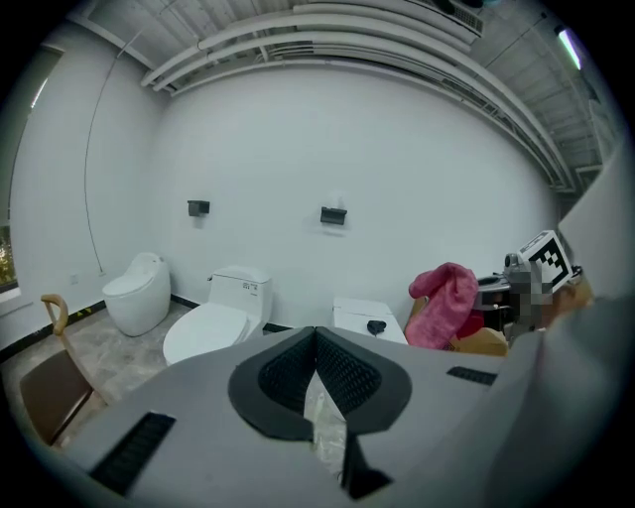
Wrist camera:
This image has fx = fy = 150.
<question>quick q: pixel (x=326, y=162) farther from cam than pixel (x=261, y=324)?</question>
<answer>yes</answer>
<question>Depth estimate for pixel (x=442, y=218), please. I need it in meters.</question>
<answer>about 0.981m</answer>
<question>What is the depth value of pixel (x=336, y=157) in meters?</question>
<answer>about 0.959m</answer>
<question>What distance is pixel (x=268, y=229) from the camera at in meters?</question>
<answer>about 1.083m</answer>
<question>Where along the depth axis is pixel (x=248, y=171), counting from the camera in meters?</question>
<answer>about 1.012m</answer>
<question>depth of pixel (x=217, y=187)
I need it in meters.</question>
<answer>about 1.046m</answer>
